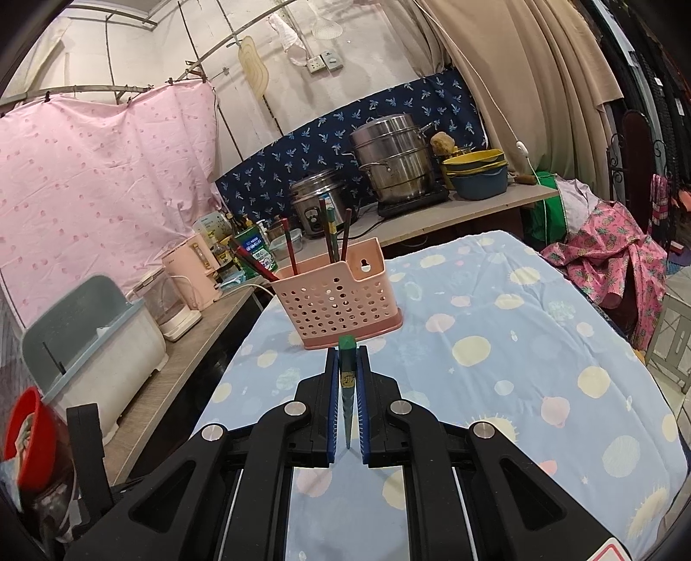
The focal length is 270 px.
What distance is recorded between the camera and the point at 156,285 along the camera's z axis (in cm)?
81.8

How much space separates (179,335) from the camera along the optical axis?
0.696 m

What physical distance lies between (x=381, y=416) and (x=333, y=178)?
1111mm

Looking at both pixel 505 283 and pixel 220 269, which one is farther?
pixel 220 269

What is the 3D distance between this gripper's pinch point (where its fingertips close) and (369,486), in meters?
0.194

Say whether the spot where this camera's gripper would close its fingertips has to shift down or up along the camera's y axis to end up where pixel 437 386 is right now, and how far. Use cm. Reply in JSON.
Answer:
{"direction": "down", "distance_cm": 8.4}

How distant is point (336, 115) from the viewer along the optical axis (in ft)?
3.593

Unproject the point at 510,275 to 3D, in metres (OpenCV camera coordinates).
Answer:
(0.303, -0.028, 0.431)

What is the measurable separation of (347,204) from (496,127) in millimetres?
794

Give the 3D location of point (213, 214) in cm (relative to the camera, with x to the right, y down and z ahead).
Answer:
(-74.5, -41.9, 131.5)

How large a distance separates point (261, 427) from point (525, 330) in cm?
36.5

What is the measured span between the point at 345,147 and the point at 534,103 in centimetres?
96.7

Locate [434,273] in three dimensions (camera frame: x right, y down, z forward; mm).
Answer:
(184, -35, 546)

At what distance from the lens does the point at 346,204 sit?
109.5cm

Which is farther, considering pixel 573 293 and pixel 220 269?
pixel 220 269

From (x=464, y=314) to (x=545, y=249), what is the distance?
68.7 centimetres

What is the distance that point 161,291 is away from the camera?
2.725 ft

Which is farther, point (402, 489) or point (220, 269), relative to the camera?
point (220, 269)

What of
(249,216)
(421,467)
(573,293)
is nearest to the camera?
(421,467)

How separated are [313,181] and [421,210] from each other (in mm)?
451

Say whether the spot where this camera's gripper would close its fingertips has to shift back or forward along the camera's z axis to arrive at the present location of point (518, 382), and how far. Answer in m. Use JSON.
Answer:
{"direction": "forward", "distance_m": 0.122}

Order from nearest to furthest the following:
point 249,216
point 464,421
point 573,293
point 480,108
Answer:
point 464,421 → point 573,293 → point 480,108 → point 249,216

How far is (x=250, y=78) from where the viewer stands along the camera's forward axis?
3.169 feet

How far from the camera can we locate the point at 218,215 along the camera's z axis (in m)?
1.358

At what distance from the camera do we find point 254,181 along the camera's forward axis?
1.319 m

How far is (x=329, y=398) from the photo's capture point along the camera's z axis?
0.279 feet

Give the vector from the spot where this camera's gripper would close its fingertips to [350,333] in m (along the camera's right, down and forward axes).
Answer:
(0.003, 0.037, 0.325)
